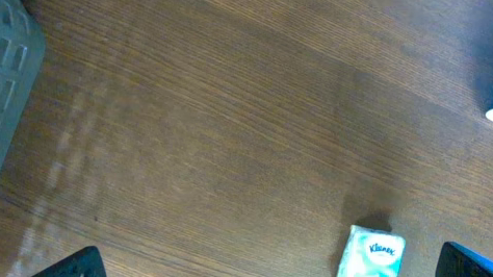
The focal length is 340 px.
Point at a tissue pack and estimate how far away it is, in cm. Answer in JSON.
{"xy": [370, 262], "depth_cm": 33.0}
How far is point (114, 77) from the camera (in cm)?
33.7
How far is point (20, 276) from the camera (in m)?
0.338
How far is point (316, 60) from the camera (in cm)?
35.1
